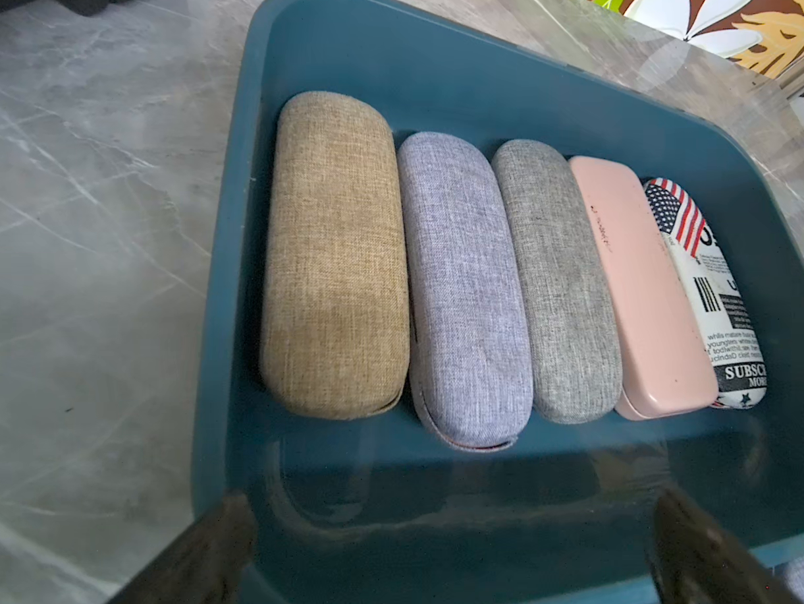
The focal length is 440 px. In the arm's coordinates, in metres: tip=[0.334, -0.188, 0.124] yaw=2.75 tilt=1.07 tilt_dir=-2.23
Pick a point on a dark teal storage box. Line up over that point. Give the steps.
Dark teal storage box: pixel (429, 548)
Going straight down, the gripper lands at: (336, 532)
Offset right in the image ≈ 0.038 m
Offset up in the image ≈ -0.006 m
Image right, in the arm's axes = (cos(yaw), sin(yaw)) = (cos(2.75), sin(2.75)) = (-0.924, 0.382)
Image up, in the arm's axes = (-sin(yaw), cos(yaw)) = (-0.382, -0.924)
Move = offset right × image right + offset up × image up = 0.038 × (-0.924, 0.382) + (-0.006) × (-0.382, -0.924) = (-0.033, 0.020) m
Target = tip + move = (0.334, -0.188) + (-0.033, 0.020) = (0.301, -0.168) m
Length of the move = √((-0.033)² + 0.020²) = 0.039 m
Lined up before the move (within 0.02 m)? 0.039 ≥ 0.02, so no
